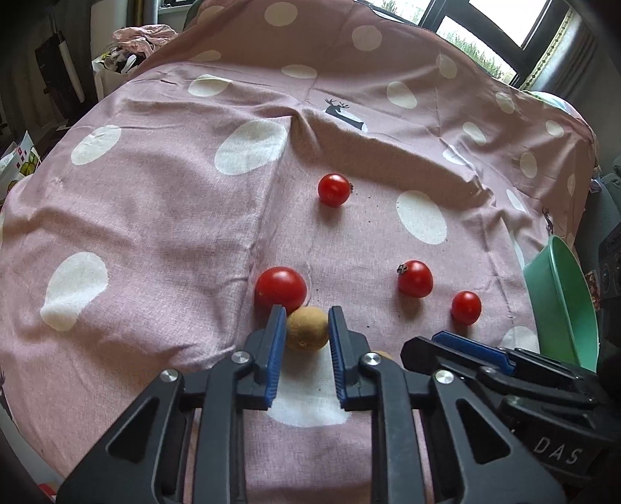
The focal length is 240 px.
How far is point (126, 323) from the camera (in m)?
0.09
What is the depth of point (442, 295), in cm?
17.9
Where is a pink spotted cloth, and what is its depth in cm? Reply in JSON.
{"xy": [141, 237], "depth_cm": 13.6}
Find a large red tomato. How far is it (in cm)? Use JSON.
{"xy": [281, 284], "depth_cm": 12.6}
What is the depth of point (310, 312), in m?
0.12
